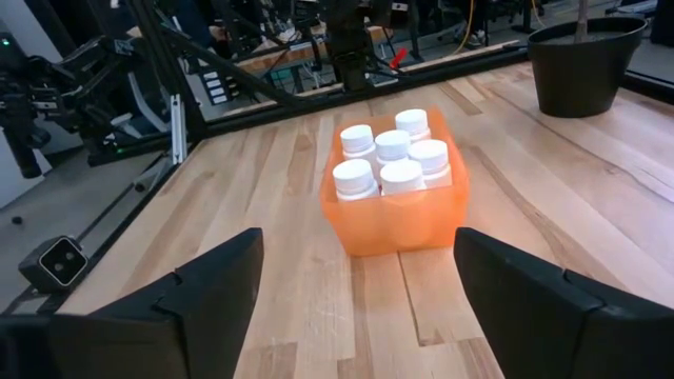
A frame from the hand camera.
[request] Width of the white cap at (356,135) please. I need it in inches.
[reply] 1.2 in
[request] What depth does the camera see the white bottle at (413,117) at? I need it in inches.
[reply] 15.1 in
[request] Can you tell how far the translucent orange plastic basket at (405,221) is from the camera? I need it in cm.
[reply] 28.7 cm
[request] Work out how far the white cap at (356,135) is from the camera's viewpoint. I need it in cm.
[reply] 34.2 cm
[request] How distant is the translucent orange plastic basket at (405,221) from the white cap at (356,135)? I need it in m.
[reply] 0.104 m
